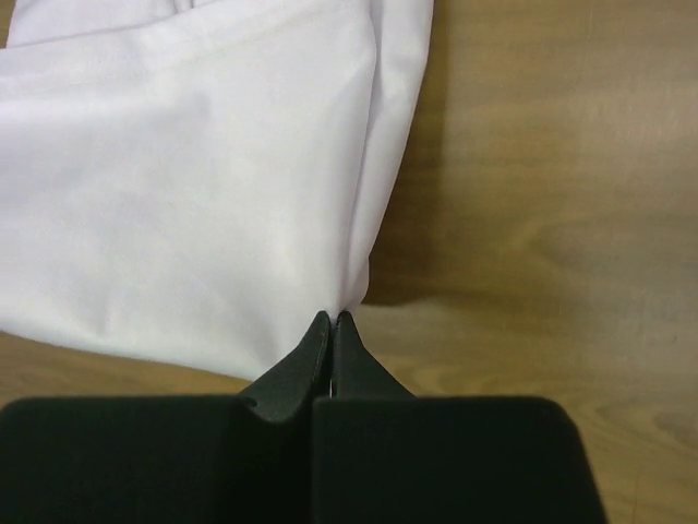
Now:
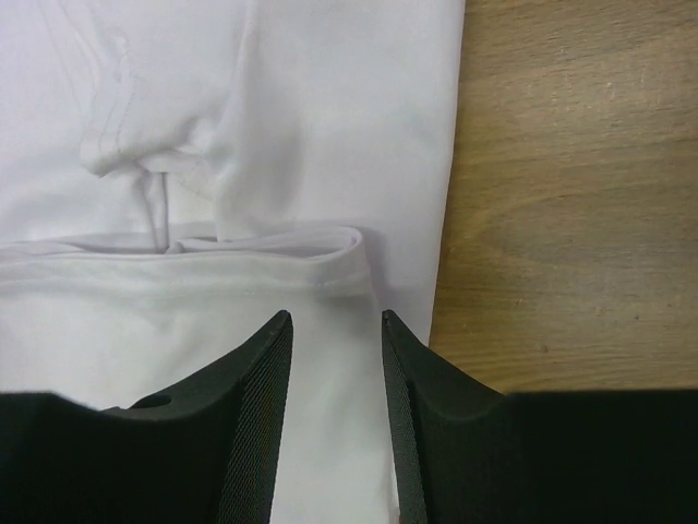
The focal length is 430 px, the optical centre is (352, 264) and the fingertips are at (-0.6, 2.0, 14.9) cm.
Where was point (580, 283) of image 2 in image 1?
[621, 299]
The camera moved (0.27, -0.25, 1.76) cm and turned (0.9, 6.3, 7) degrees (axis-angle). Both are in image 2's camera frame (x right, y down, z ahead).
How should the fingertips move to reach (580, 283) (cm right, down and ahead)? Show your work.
Match in image 1: (621, 299)
Lens distortion: small, but the shift is too small to rely on once the turn is undone
Estimated depth ≈ 15.5 cm
Right of the camera = (x - centre x) · depth / focal length = (580 - 352) · 15.5 / 430 = 8.2 cm
Down from the camera = (y - centre y) · depth / focal length = (283 - 264) · 15.5 / 430 = 0.7 cm
From the fingertips = (right, down, depth) - fingertips = (8.2, 0.7, 15.5) - (-0.6, 2.0, 14.9) = (8.8, -1.3, 0.6) cm
Between the fingers? no
